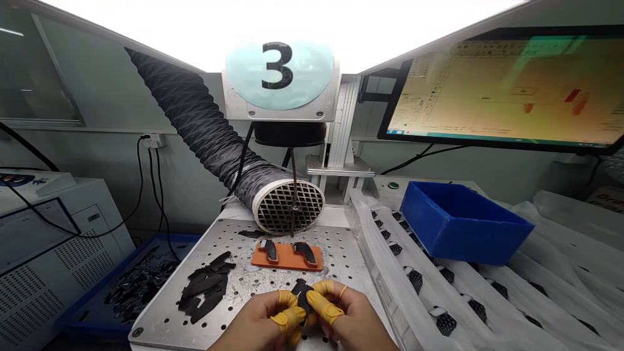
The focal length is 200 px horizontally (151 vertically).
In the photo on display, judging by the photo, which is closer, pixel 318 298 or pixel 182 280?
pixel 318 298

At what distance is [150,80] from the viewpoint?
0.429 meters

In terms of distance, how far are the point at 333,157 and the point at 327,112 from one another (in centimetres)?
37.1

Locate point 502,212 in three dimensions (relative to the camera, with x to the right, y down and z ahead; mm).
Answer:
(298, 77, 368)

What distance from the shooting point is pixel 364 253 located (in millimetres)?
408

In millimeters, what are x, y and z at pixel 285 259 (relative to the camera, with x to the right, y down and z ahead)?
(-49, 199, 355)

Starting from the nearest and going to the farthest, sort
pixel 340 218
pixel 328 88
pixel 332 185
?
pixel 328 88
pixel 340 218
pixel 332 185

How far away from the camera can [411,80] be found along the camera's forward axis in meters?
0.418

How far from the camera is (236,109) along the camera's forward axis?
6.37 inches

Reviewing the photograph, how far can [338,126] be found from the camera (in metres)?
0.489

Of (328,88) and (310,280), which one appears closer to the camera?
(328,88)

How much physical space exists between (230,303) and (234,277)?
4.6cm

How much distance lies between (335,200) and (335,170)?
149 millimetres

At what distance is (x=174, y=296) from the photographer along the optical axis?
0.267 meters

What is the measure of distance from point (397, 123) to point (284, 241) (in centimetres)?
42.3

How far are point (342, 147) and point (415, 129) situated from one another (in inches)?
6.46

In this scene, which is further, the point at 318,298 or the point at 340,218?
the point at 340,218

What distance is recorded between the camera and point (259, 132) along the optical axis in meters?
0.222

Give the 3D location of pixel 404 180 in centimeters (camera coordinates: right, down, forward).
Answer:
(29.7, 2.1, 69.9)

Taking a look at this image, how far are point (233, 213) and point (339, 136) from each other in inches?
14.96

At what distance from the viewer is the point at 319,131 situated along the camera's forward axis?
0.224 m

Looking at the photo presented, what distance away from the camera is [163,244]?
41.83 inches

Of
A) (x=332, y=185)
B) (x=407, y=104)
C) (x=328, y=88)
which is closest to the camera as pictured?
(x=328, y=88)
